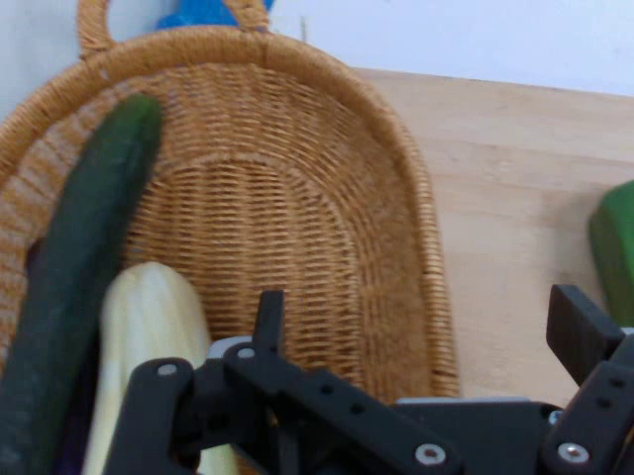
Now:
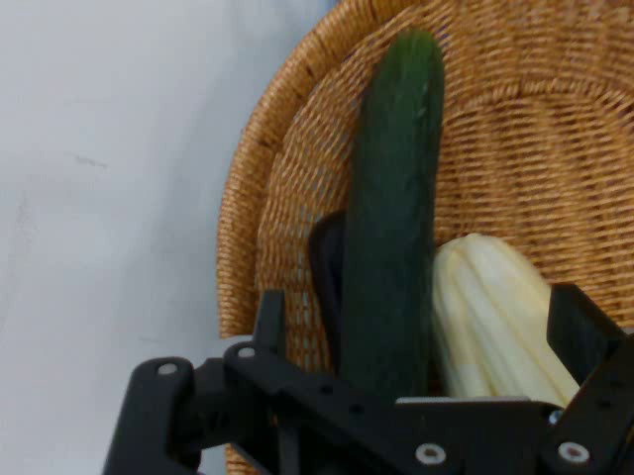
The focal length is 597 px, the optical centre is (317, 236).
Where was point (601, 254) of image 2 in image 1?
[258, 291]
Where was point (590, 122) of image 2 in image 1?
[273, 189]
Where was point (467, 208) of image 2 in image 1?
[173, 243]
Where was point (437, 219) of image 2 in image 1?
[149, 249]
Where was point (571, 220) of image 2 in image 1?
[244, 262]
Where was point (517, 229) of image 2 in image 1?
[205, 265]
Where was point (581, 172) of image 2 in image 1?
[258, 227]
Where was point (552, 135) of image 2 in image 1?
[246, 195]
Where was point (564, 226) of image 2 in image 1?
[238, 266]
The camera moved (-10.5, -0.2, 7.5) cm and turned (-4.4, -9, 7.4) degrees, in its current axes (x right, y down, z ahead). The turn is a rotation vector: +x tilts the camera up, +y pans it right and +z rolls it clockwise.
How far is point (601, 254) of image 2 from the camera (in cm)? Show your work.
Match in image 1: (258, 291)
Lens distortion: small
Corrected for the turn = (258, 291) rotated by (4.4, 9, -7.4) degrees = (356, 246)
Disparity in x = 356 - 601 = -245 px
Pixels from centre = 356 - 317 = 39 px
Depth = (focal length * move right - pixels from centre * move ahead) / disparity = (597 * (-10.5) - 39 * 7.5) / (-245) = (-6268.5 - 292.5) / (-245) = -6561 / (-245) = 26.8 cm
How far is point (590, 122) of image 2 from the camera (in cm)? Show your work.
Match in image 1: (273, 189)
Lens distortion: small
Corrected for the turn = (273, 189) rotated by (4.4, 9, -7.4) degrees = (358, 143)
Disparity in x = 358 - 590 = -232 px
Pixels from centre = 358 - 317 = 41 px
Depth = (focal length * move right - pixels from centre * move ahead) / disparity = (597 * (-10.5) - 41 * 7.5) / (-232) = (-6268.5 - 307.5) / (-232) = -6576 / (-232) = 28.3 cm
